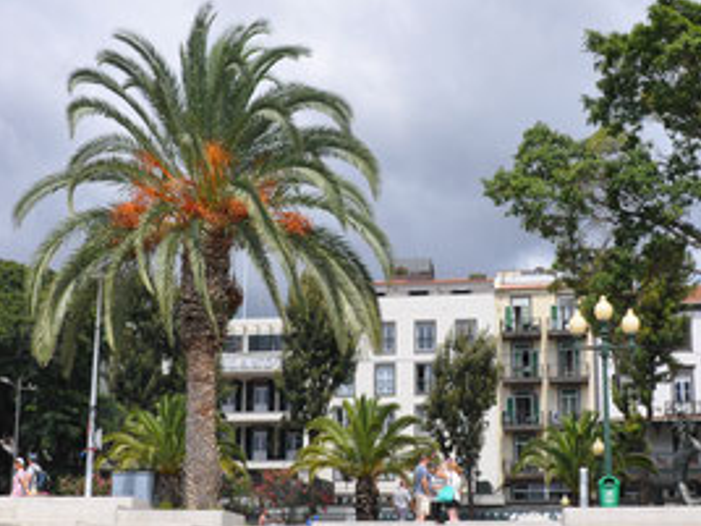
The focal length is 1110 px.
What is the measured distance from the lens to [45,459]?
49043 millimetres

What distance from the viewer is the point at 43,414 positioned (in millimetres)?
47453

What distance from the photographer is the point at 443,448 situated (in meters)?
45.2

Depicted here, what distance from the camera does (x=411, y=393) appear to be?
58.5 m

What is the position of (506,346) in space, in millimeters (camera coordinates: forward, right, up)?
(57116, 8084, -4358)

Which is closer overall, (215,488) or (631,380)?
(215,488)

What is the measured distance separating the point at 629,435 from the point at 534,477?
58.0 ft

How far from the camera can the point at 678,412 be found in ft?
156

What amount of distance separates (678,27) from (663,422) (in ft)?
107

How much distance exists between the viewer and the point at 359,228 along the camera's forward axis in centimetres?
2048

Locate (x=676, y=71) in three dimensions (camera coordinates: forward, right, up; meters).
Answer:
(23.90, 7.06, 4.13)

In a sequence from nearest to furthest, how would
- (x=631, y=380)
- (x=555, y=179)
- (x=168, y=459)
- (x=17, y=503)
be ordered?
(x=17, y=503) < (x=555, y=179) < (x=168, y=459) < (x=631, y=380)

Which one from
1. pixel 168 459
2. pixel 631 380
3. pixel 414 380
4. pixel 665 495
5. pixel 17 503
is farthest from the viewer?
pixel 414 380

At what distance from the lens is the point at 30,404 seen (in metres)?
47.1

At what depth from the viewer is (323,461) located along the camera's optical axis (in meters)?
30.1

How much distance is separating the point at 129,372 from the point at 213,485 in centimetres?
2534

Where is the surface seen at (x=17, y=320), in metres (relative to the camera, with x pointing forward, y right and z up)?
(46.52, -13.76, -2.41)

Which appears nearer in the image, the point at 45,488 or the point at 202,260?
the point at 202,260

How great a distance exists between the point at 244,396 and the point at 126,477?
1434 inches

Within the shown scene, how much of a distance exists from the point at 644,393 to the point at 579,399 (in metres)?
17.4

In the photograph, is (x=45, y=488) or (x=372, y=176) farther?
(x=45, y=488)

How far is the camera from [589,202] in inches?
978

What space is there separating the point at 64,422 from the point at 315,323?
1186cm
